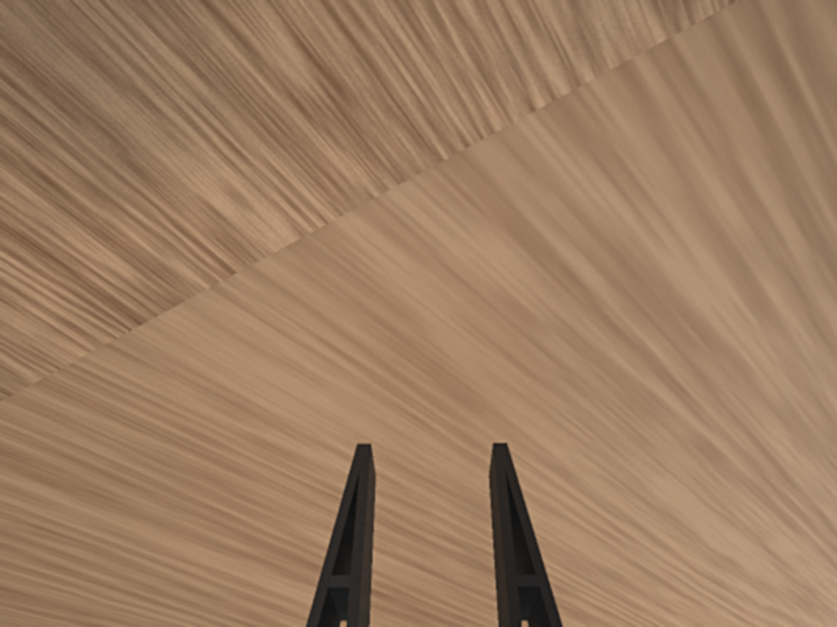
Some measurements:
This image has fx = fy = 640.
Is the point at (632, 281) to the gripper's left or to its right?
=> The answer is right.
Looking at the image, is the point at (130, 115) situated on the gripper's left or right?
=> Left, no doubt.
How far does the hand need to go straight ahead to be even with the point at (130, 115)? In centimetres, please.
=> The point at (130, 115) is 7.5 cm ahead.
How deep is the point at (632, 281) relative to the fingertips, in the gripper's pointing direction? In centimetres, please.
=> 7.4 cm forward.
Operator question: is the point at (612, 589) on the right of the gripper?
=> Yes
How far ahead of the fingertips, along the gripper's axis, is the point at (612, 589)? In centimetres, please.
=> That'd be 6.7 cm.
